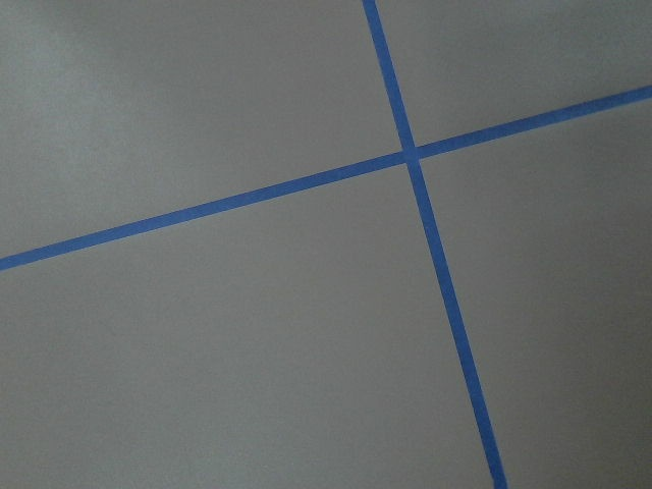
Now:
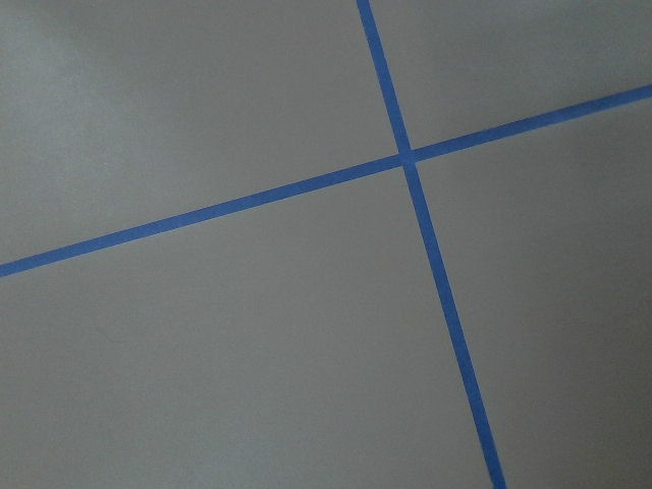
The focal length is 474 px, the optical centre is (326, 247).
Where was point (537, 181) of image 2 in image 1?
[540, 180]
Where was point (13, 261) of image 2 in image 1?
[17, 254]
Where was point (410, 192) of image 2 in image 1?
[413, 188]
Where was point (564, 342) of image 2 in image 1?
[565, 339]
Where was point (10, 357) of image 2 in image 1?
[13, 349]
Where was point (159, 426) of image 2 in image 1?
[161, 419]
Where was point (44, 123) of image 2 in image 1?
[48, 117]
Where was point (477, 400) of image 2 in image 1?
[478, 396]
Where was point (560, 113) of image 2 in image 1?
[563, 112]
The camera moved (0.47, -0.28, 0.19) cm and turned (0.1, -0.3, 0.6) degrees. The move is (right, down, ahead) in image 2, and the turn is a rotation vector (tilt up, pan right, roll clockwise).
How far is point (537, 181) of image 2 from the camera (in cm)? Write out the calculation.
Same point in image 1: (540, 180)
Lens distortion: small
Corrected for the turn = (540, 180) rotated by (-0.1, 0.3, -0.6) degrees = (542, 178)
Disparity in x = 542 - 537 = 5 px, too small to triangulate
Depth by eye ~ 36.2 cm
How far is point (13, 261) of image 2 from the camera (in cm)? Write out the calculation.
Same point in image 1: (17, 254)
Lens distortion: small
Corrected for the turn = (17, 254) rotated by (-0.1, 0.3, -0.6) degrees = (21, 258)
Disparity in x = 21 - 13 = 8 px, too small to triangulate
Depth by eye ~ 39.2 cm
